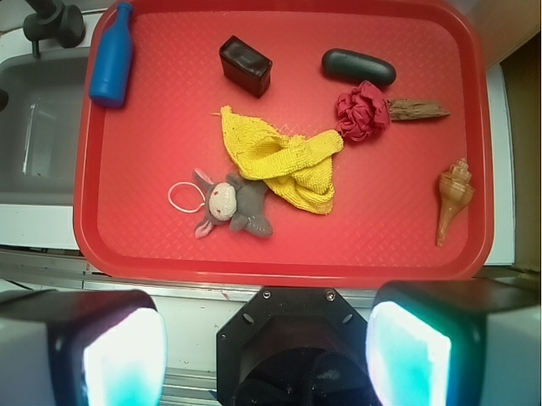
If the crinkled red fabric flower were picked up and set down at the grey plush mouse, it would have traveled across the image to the left.
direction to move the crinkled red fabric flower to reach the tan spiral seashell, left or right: right
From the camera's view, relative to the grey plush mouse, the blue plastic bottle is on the left.
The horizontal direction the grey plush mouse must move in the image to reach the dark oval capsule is right.
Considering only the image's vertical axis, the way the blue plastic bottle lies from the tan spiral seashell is up.
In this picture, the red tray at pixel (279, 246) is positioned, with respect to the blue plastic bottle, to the right.
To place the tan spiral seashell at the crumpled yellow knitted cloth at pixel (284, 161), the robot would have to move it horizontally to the left in the image.
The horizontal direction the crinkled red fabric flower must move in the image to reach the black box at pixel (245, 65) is left.
